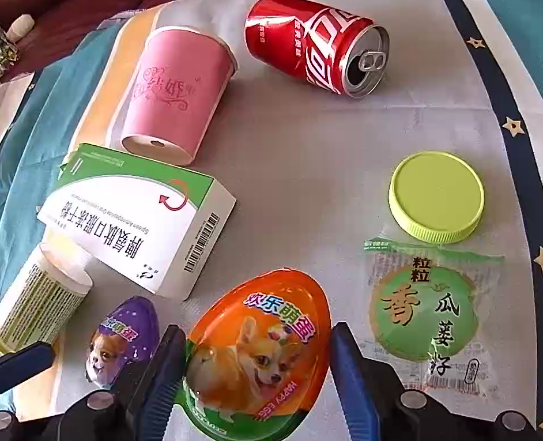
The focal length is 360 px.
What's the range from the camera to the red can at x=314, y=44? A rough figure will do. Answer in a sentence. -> The red can at x=314, y=44 sits about 20 centimeters away.
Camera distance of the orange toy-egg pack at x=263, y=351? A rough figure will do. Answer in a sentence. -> I'd say 11 centimeters.
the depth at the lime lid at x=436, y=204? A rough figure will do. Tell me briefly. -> 18 centimeters from the camera.
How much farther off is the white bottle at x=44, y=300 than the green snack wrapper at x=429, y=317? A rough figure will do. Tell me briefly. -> Roughly 6 centimeters.
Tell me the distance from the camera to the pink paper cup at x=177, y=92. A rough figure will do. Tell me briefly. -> Maybe 21 centimeters.
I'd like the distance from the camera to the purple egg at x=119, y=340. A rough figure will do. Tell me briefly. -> 19 centimeters, roughly.
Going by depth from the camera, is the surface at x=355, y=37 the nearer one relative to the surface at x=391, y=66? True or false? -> True.
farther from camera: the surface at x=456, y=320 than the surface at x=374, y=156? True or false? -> False.
